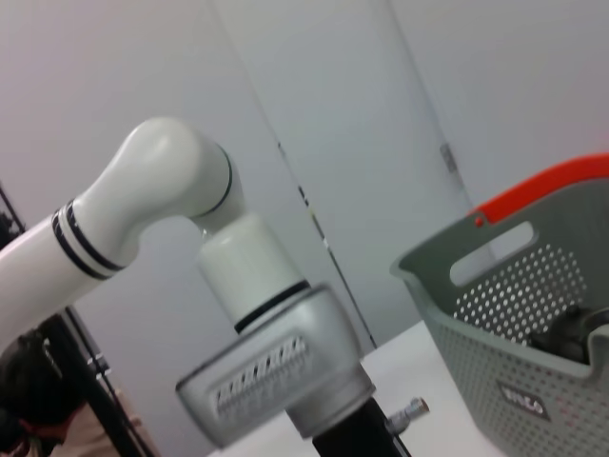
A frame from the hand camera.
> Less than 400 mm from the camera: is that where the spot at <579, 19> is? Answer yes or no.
no
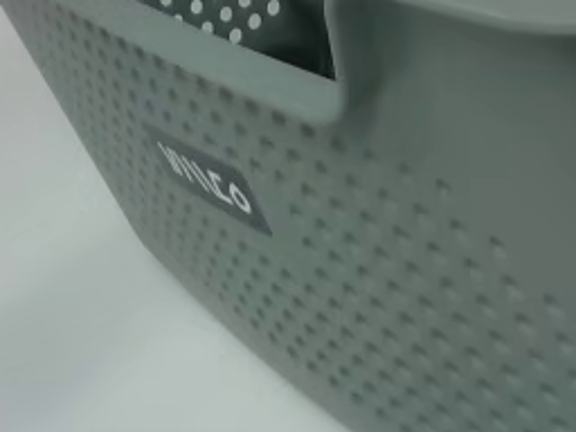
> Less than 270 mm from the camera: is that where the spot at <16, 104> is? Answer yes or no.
no
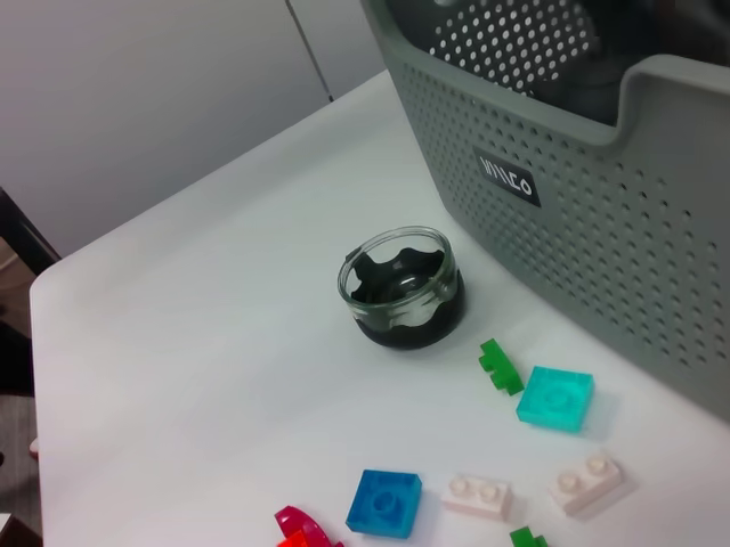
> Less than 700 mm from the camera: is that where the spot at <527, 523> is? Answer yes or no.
yes
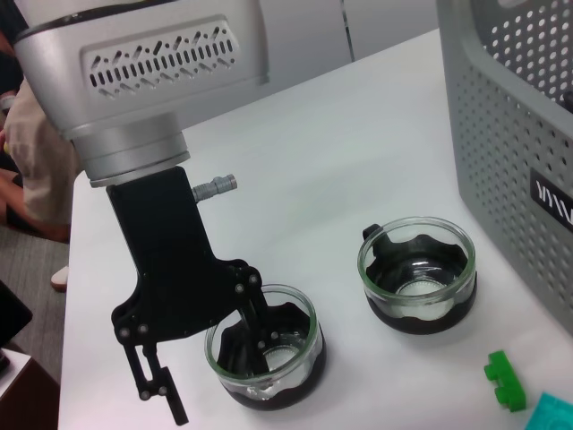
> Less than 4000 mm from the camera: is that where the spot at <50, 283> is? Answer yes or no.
yes
